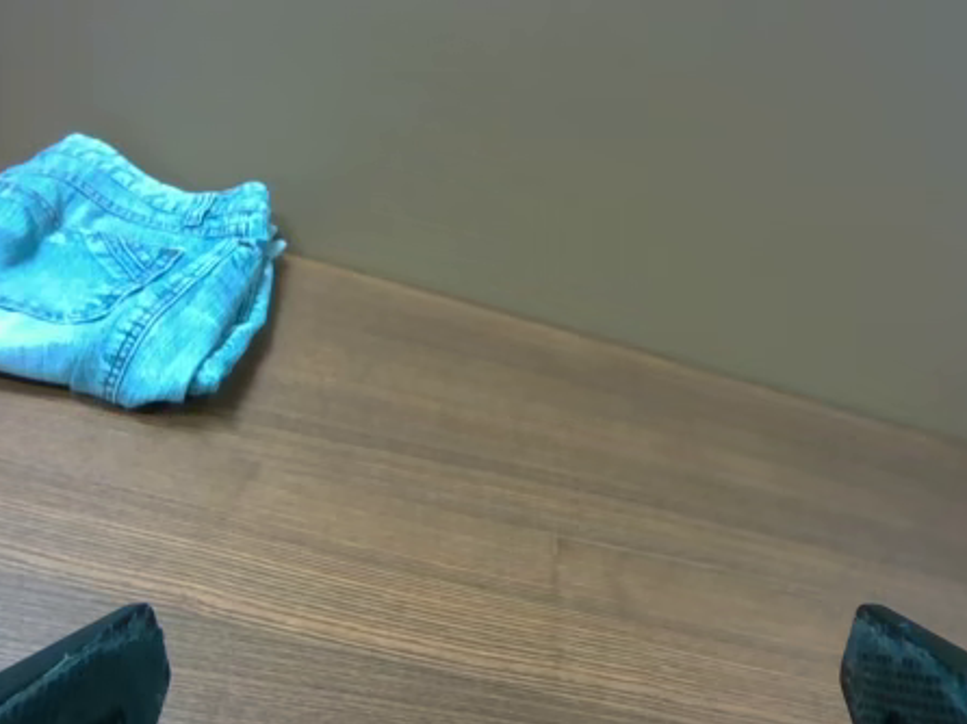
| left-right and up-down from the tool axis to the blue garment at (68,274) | 0.267 m to the left, then 0.049 m down |
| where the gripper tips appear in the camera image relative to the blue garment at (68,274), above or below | below |
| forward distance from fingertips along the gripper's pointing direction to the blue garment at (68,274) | 0.337 m |
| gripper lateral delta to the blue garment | 0.267 m to the left |
